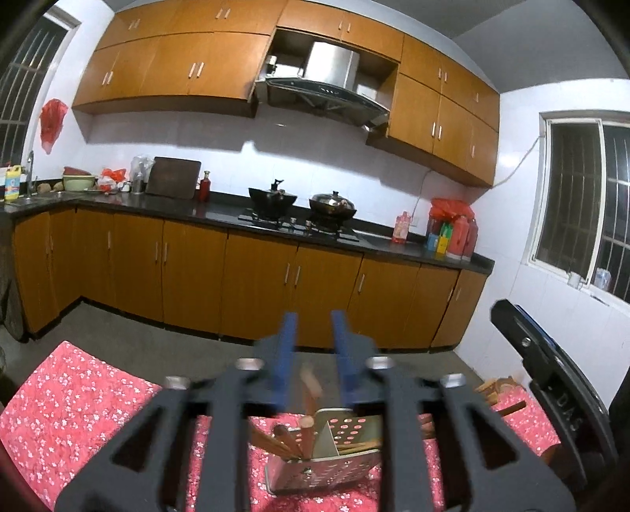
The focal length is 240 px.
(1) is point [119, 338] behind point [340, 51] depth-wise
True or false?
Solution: False.
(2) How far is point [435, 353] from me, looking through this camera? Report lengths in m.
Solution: 1.74
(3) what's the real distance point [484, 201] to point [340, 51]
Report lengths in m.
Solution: 1.70
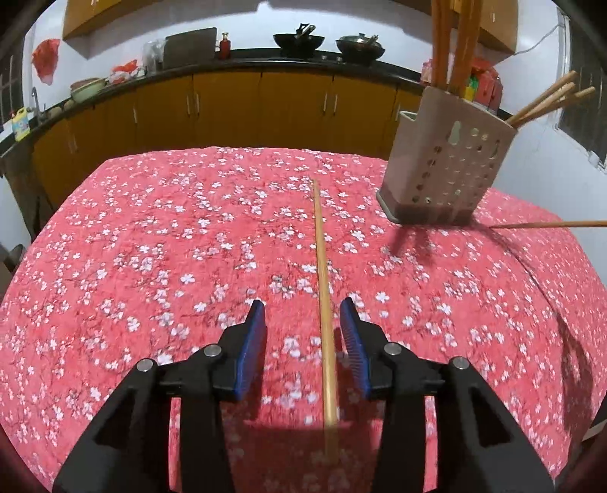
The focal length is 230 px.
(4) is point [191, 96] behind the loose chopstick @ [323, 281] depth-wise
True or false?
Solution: True.
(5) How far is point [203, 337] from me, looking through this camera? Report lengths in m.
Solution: 0.13
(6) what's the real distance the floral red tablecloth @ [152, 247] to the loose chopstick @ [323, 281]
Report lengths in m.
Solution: 0.15
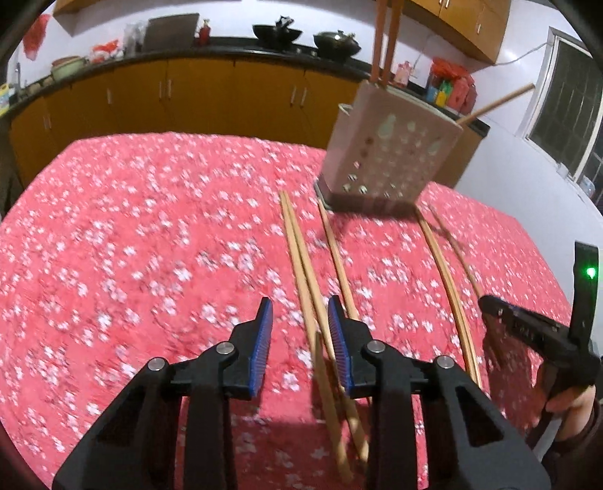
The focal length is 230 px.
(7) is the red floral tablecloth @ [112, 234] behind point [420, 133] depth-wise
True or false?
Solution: False.
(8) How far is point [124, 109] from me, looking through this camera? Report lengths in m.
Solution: 0.90
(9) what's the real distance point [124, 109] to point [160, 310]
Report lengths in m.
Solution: 1.48
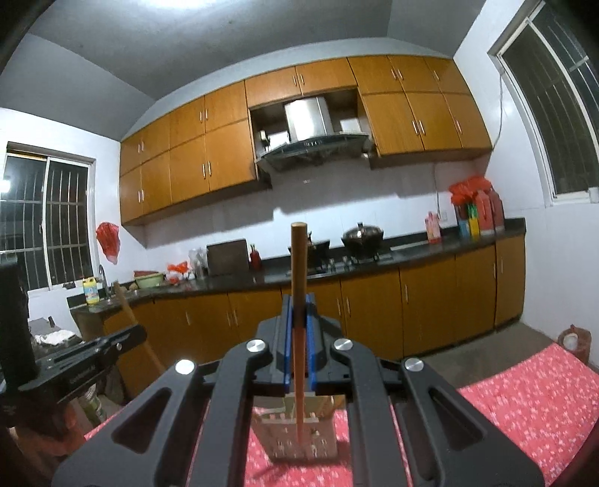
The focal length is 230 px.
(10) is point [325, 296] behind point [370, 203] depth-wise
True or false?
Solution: False.
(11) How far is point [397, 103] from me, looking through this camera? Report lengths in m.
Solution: 1.43
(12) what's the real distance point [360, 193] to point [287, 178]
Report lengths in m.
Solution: 0.65
